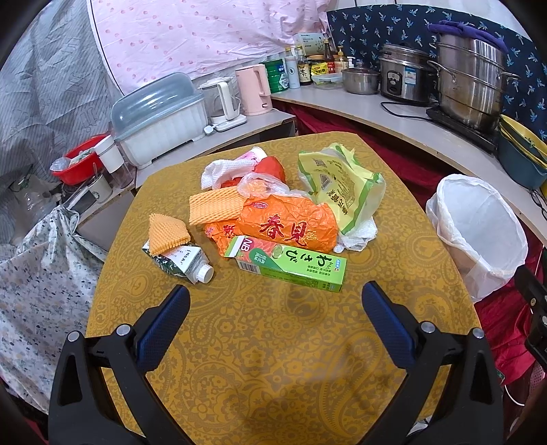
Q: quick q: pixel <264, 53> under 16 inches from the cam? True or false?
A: false
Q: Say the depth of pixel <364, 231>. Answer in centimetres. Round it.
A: 28 centimetres
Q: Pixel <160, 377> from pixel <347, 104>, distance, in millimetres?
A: 921 millimetres
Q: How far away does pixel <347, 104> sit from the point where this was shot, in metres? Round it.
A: 0.67 metres
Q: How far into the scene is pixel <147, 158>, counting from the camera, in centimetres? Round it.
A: 71 centimetres
